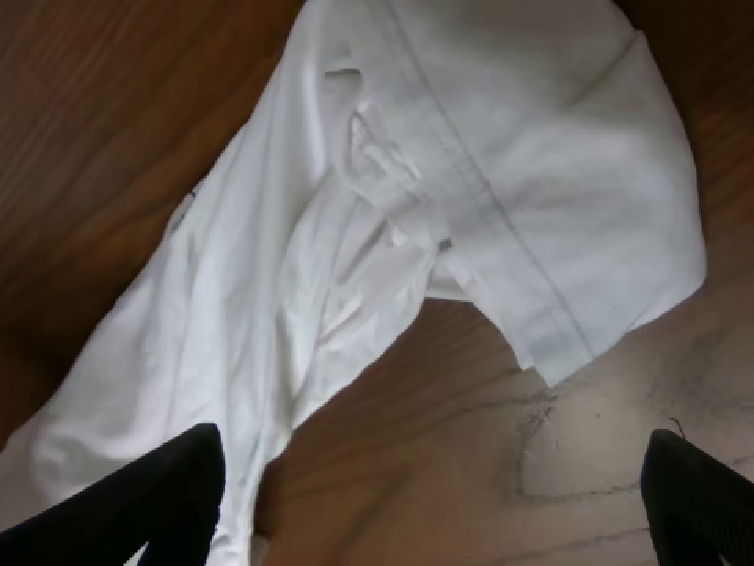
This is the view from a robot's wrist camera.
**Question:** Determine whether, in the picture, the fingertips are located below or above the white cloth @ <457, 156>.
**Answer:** below

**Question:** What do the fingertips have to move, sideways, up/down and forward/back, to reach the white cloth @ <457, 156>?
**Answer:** right by 0.8cm, up by 3.4cm, forward by 12.1cm

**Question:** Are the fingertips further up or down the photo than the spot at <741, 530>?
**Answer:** up

